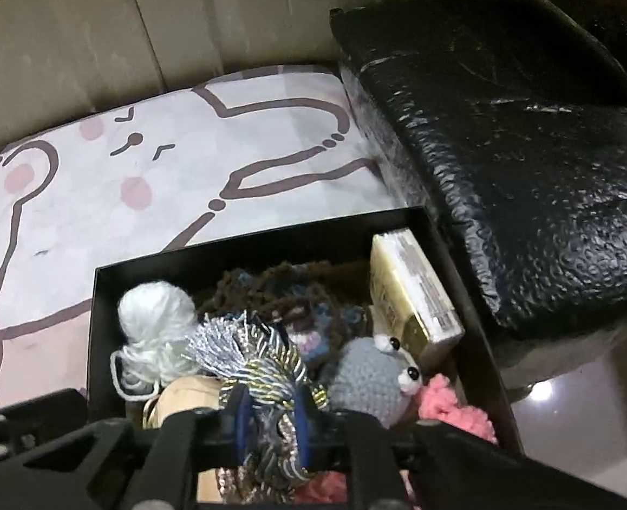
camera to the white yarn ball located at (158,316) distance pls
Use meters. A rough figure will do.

about 0.21 meters

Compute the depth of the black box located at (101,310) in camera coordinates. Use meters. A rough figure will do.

about 0.20 meters

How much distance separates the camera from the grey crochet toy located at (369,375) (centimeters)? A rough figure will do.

about 19 centimeters

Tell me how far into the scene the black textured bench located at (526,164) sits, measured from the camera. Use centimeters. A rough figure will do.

about 23 centimeters

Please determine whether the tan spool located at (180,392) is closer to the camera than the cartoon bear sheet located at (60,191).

yes

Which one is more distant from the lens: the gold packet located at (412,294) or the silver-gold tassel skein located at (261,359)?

the gold packet

